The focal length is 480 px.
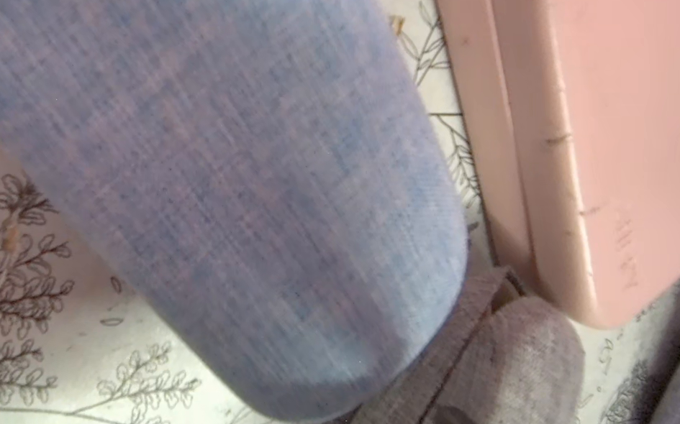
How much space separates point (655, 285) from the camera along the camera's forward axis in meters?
0.166

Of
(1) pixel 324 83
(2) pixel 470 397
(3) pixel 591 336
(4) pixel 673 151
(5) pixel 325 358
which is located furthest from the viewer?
(3) pixel 591 336

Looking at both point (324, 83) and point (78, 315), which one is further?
point (78, 315)

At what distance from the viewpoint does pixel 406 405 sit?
0.133 m

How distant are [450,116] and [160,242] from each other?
100 mm

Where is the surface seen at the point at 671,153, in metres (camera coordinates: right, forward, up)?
(0.082, 0.152, 0.016)

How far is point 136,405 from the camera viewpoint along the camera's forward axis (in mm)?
110

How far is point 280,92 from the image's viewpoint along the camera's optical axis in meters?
0.071

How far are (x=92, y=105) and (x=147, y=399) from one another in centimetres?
7.7

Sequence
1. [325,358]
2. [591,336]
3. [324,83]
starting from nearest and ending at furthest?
[324,83], [325,358], [591,336]

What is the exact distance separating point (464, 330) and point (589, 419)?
0.408 ft

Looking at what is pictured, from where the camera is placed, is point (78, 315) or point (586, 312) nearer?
point (78, 315)

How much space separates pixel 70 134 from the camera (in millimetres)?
58

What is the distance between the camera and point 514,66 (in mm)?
125

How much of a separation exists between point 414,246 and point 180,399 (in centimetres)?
6.6

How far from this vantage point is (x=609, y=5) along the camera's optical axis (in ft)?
0.401

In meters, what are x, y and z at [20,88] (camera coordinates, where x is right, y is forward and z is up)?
(-0.041, 0.053, 0.015)

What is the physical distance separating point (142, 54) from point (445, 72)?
9.9cm

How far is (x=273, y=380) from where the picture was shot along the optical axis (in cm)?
9.2

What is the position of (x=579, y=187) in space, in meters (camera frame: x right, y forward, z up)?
(0.054, 0.135, 0.007)

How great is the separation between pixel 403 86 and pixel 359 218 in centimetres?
2.2

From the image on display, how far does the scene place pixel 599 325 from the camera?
0.518 feet

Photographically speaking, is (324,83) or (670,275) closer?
(324,83)
